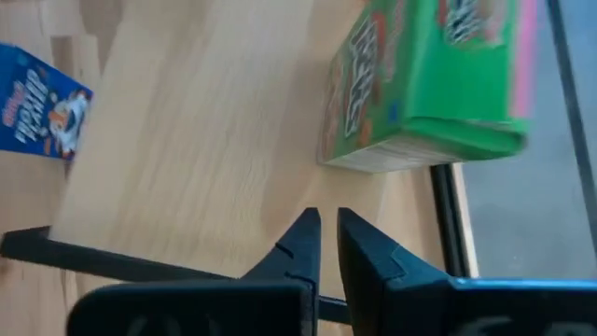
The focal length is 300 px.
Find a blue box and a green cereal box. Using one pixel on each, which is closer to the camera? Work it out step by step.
Blue box: pixel (44, 99), depth ≈ 23.7 cm
Green cereal box: pixel (427, 105), depth ≈ 8.6 cm
Compare the depths: 8.6 < 23.7
Answer: green cereal box
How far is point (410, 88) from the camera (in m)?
0.09
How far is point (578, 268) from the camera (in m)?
1.38
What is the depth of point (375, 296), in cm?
6.5
